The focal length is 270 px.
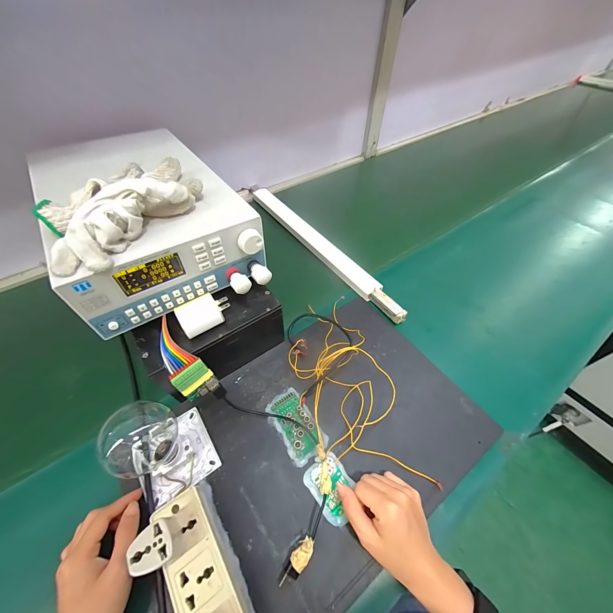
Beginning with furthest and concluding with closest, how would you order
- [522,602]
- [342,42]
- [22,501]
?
[522,602], [342,42], [22,501]

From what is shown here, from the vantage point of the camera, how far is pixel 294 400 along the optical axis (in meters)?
0.384

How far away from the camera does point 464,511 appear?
34.80 inches

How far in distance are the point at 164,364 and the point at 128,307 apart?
0.075m

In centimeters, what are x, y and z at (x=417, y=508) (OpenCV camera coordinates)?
(11.9, 21.7, 28.5)

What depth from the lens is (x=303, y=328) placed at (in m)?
0.463

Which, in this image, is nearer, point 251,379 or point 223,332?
point 223,332

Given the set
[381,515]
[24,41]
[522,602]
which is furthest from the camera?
[522,602]

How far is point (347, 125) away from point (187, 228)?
671mm

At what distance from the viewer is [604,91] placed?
1.578 m

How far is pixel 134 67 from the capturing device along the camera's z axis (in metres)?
0.574

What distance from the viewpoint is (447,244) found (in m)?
0.577

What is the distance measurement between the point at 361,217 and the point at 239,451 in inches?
45.38

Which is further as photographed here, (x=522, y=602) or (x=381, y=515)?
(x=522, y=602)

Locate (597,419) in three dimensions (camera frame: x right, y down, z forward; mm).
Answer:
(935, 363, 855)

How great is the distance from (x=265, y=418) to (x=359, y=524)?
0.163 metres

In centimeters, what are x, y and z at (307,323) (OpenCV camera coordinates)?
(0.1, 3.0, 47.0)

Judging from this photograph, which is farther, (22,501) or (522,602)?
(522,602)

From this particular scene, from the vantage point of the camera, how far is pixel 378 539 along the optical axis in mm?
269

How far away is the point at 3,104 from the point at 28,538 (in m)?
0.761

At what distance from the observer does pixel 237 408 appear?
1.245ft

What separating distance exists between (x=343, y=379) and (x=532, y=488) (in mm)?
1049

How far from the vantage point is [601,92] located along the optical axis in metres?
1.580
